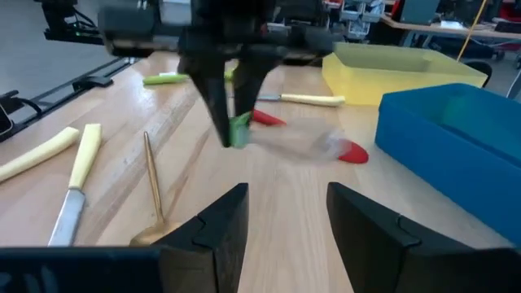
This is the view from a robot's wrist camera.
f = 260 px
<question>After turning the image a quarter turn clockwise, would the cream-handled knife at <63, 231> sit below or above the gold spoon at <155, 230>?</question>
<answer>above</answer>
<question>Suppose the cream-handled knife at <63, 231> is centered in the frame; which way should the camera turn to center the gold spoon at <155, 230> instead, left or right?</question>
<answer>right</answer>
